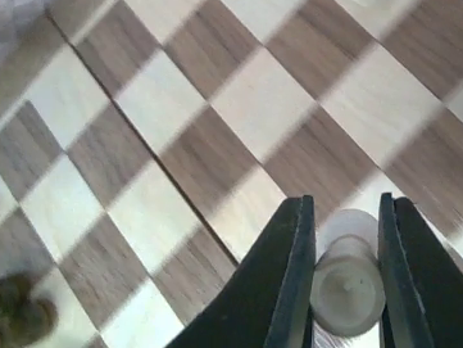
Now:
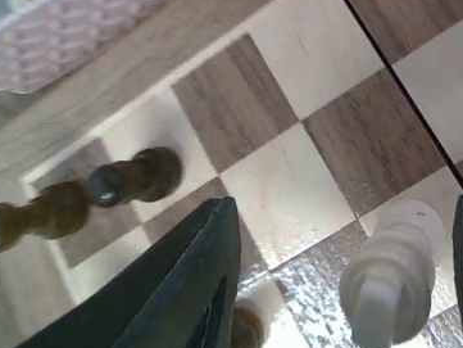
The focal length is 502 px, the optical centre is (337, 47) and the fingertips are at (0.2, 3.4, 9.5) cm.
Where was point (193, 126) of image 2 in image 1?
out of view
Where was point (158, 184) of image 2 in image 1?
out of view
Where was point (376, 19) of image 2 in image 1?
[102, 70]
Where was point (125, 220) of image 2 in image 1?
out of view
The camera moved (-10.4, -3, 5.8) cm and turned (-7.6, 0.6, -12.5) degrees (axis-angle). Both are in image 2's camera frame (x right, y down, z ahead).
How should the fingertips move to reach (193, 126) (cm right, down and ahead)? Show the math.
Same point in image 1: out of view, so can't triangulate
Depth ≈ 14.9 cm
Right of the camera = (x − centre x) × depth ÷ focal length = (193 − 337) × 14.9 ÷ 502 = -4.3 cm
Down from the camera = (y − centre y) × depth ÷ focal length = (126 − 47) × 14.9 ÷ 502 = 2.3 cm
Offset = (right, down, depth) − fingertips = (-4.3, 2.3, 14.9) − (0.2, 3.4, 9.5) = (-4.5, -1.1, 5.4) cm
Would closing now pinch that exact spot? no
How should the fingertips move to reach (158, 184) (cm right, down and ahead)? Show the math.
Same point in image 1: out of view, so can't triangulate
Depth ≈ 14.1 cm
Right of the camera = (x − centre x) × depth ÷ focal length = (158 − 337) × 14.1 ÷ 502 = -5.0 cm
Down from the camera = (y − centre y) × depth ÷ focal length = (184 − 47) × 14.1 ÷ 502 = 3.8 cm
Offset = (right, down, depth) − fingertips = (-5.0, 3.8, 14.1) − (0.2, 3.4, 9.5) = (-5.2, 0.4, 4.6) cm
Would closing now pinch that exact spot? no
